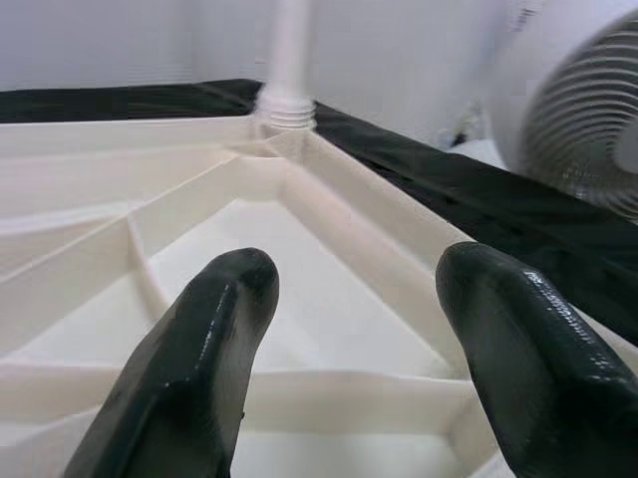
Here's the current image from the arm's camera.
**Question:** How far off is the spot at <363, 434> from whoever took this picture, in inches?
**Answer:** 5.6 inches

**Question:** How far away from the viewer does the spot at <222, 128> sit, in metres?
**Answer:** 0.302 metres

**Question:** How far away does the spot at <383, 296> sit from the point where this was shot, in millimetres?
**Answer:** 212 millimetres

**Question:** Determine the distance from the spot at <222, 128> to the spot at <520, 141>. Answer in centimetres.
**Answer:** 31.0 centimetres

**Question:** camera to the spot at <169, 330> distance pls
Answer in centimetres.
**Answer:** 6.5 centimetres

